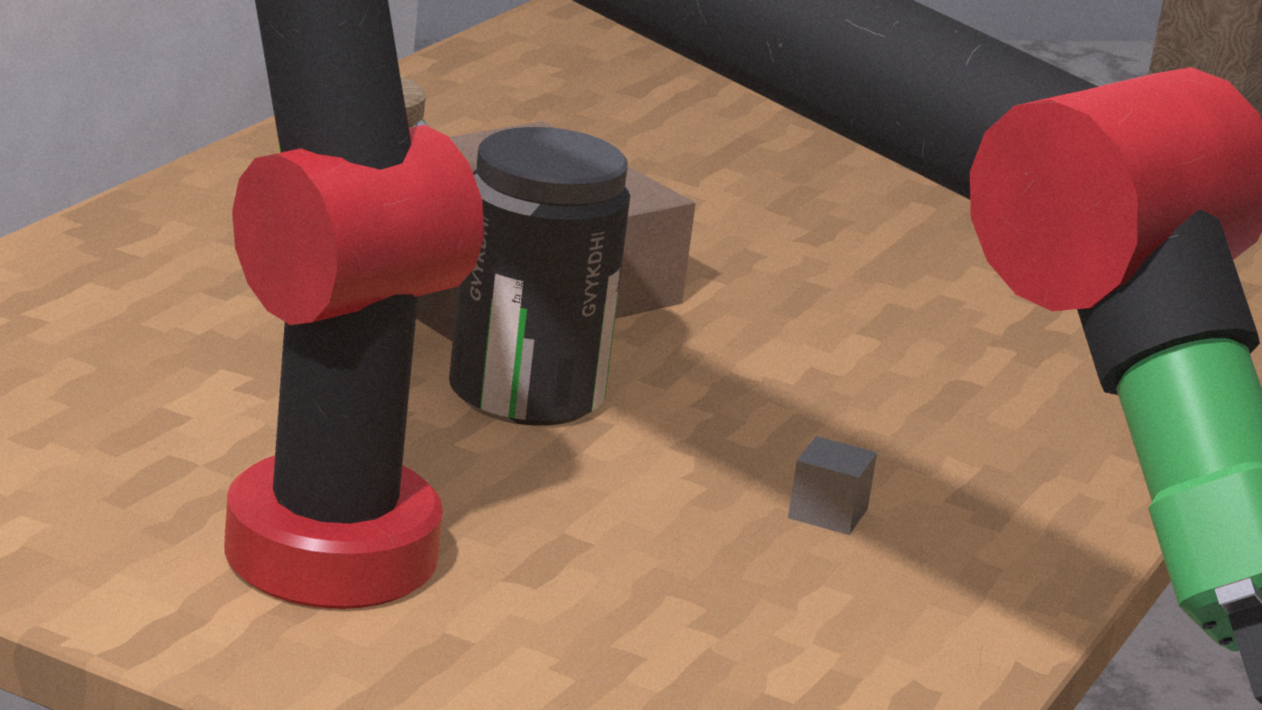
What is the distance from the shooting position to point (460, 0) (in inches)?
177.09

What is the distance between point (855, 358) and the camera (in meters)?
1.607

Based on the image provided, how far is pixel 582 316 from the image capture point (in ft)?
4.771

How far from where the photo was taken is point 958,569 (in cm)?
138.8

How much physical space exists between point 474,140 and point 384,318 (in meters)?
0.440

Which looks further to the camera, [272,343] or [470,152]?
[470,152]

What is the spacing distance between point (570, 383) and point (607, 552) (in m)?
0.135

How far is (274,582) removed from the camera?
1278 mm

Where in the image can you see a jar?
[542, 277]

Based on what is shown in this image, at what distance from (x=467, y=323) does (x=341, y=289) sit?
0.260 metres

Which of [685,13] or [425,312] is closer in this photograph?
[685,13]

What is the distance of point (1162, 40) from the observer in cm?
362.6

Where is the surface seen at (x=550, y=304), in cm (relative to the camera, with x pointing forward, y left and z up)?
(144.4, 4.1, 2.6)

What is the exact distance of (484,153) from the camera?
1.442 metres

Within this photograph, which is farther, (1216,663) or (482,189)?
(1216,663)

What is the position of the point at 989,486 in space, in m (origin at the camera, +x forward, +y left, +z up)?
(1.476, -0.188, -0.069)

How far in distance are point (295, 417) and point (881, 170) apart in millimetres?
718

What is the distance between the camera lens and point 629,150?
1.875 m
